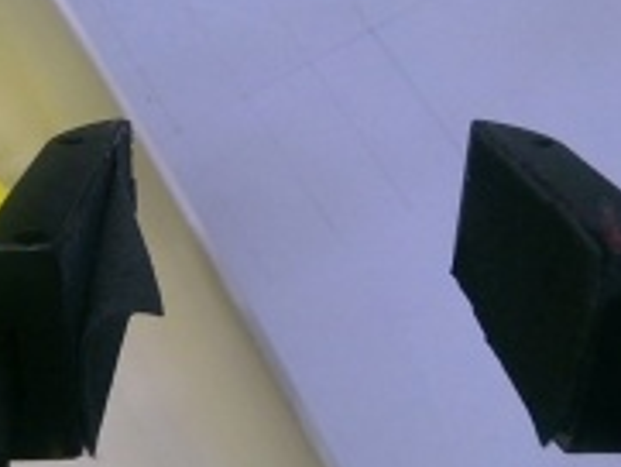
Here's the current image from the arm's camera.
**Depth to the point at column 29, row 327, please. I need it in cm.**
around 7.7 cm

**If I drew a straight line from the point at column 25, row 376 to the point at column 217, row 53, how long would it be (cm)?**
around 23.1 cm

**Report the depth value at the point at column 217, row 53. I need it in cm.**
around 29.3 cm

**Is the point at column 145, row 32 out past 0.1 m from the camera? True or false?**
true

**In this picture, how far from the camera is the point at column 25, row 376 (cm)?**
around 7.9 cm

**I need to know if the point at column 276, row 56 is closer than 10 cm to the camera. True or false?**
false

